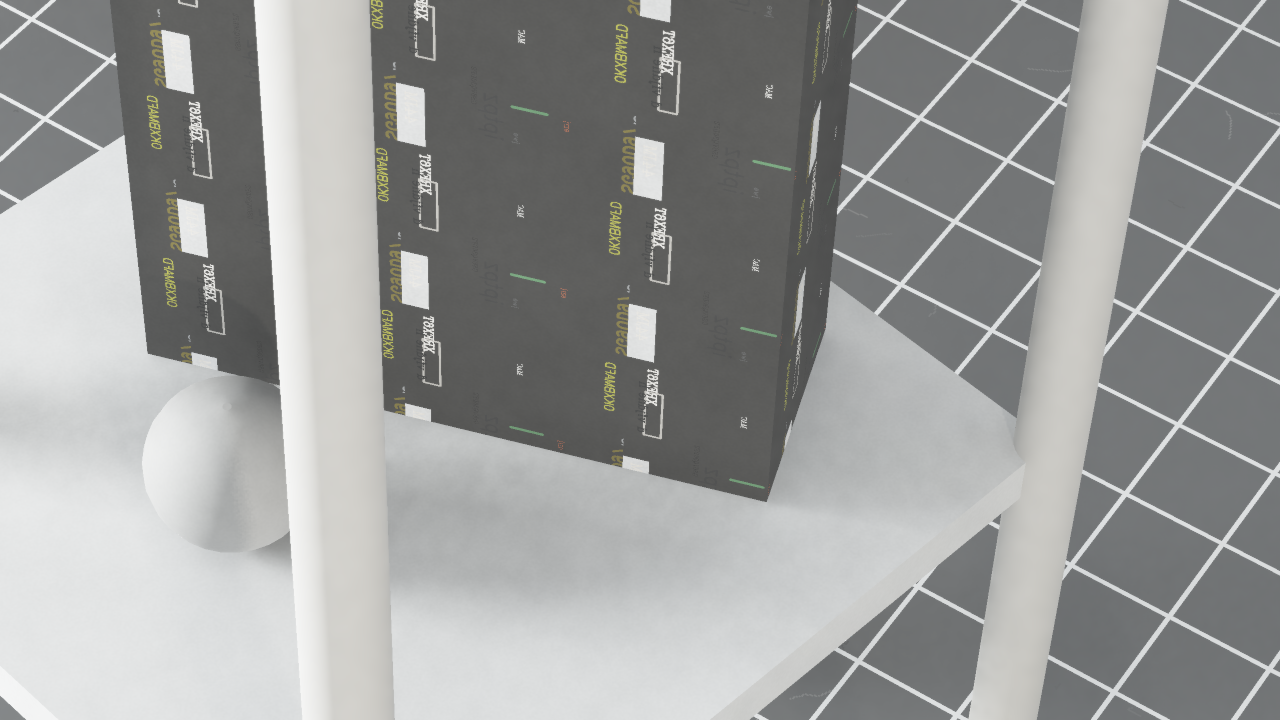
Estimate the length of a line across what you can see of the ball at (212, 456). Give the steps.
Actual span ~ 4.1 cm
Edges: (208, 379), (219, 551)
Span in the image = sqrt((219 - 208)**2 + (551 - 379)**2) = 172 px
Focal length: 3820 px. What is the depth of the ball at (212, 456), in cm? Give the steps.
Distance = focal length * actual span / span in the image = 3820 * 4.1 / 172 = 91.1 cm
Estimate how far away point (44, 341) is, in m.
0.97
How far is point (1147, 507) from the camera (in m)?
1.38
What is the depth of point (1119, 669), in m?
1.33
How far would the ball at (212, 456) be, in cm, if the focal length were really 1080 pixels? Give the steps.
Distance = focal length * actual span / span in the image = 1080 * 4.1 / 172 = 25.7 cm
